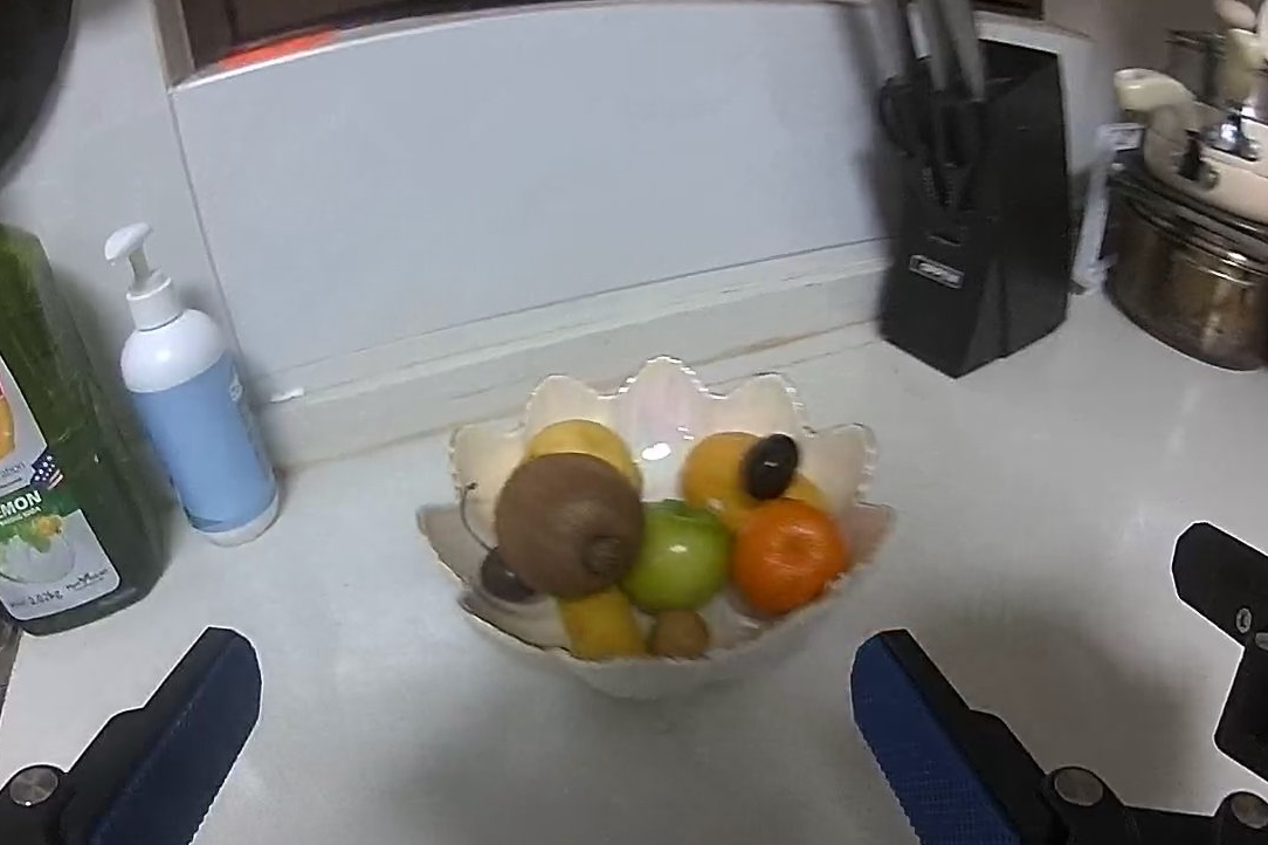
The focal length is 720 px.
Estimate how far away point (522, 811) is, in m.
0.243
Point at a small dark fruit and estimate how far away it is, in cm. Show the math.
Pixel: (769, 467)
Edge pixels: (753, 498), (785, 434)
Size in pixels = sqrt((785 - 753)**2 + (498 - 434)**2) = 72 px
Actual size ~ 3.0 cm
Depth = focal length * actual size / size in pixels = 720 * 3.0 / 72 = 30.0 cm
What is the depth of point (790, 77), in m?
0.422
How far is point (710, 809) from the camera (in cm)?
23.4
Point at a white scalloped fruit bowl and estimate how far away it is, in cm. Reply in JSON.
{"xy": [657, 410], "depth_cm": 37.6}
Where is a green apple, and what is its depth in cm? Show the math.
Pixel: (683, 557)
Edge pixels: (664, 611), (697, 507)
Size in pixels = sqrt((697 - 664)**2 + (611 - 507)**2) = 109 px
Actual size ~ 4.5 cm
Depth = focal length * actual size / size in pixels = 720 * 4.5 / 109 = 29.7 cm
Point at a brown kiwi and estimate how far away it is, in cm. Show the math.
Pixel: (566, 515)
Edge pixels: (496, 526), (642, 526)
Size in pixels = 642 - 496 = 146 px
Actual size ~ 5.5 cm
Depth = focal length * actual size / size in pixels = 720 * 5.5 / 146 = 27.1 cm
